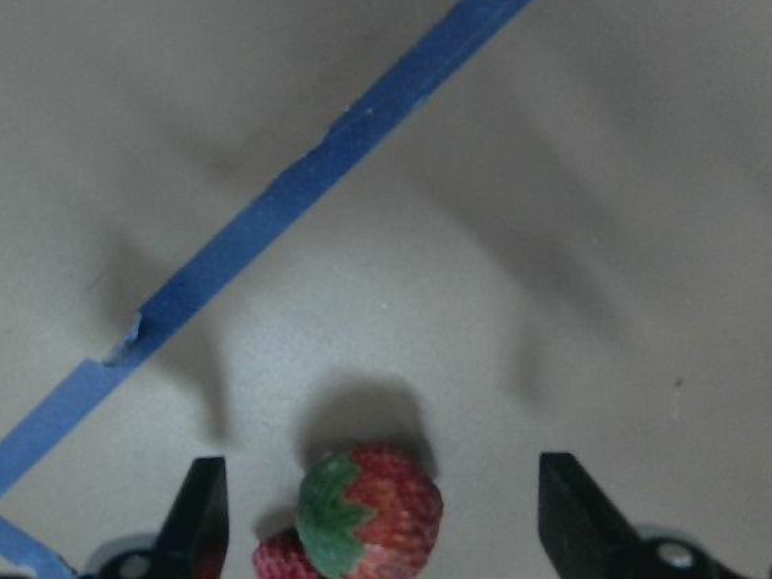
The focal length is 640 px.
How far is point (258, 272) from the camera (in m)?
0.143
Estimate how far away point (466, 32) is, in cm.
12.9
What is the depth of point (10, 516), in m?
0.158
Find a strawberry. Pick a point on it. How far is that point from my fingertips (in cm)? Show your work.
Where the fingertips would meet: pixel (381, 480), depth ≈ 16.0 cm
Strawberry: pixel (372, 509), depth ≈ 14.0 cm
Ahead = object depth - fingertip depth = 14.0 - 16.0 = -2.0 cm
Right of the fingertips ≈ -0.3 cm
Down from the fingertips ≈ -0.1 cm
Distance = √(ahead² + right² + down²) = √((-2.0)² + (-0.3)² + (-0.1)²) = 2.0 cm
